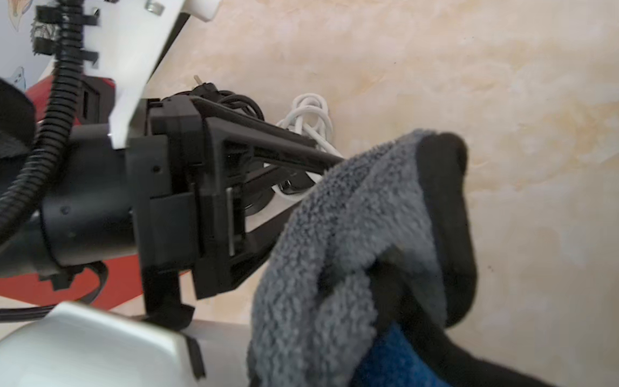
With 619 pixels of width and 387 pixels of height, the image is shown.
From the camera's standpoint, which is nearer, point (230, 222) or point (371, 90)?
point (230, 222)

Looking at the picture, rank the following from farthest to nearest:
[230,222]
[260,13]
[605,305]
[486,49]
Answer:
[260,13] > [486,49] > [605,305] > [230,222]

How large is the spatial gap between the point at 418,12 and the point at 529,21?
0.108 m

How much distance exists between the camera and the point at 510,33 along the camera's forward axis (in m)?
0.346

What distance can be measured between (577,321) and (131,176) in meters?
0.289

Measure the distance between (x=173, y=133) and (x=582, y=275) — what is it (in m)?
0.284

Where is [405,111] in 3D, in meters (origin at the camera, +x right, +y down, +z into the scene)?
(0.093, -0.076, 0.353)

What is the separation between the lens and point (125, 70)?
0.140 m

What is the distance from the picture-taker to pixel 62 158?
13.5cm

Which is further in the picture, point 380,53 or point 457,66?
point 380,53

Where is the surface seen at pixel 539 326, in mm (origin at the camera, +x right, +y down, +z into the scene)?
(157, 84, 264)

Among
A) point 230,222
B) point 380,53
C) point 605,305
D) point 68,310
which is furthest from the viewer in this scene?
point 380,53

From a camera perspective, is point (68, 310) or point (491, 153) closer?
point (68, 310)

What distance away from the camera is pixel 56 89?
0.134m

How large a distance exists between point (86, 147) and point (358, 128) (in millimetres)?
266

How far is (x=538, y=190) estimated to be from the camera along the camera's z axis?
291 millimetres

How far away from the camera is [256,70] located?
1.441 ft

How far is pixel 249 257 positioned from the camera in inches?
6.05

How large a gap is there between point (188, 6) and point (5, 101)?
2.82 inches

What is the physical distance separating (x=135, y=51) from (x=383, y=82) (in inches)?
11.10

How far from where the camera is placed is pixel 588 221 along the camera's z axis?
274 mm

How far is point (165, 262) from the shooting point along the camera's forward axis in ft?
0.431

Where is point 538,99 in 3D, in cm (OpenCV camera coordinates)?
(19.9, -7.7, 31.5)
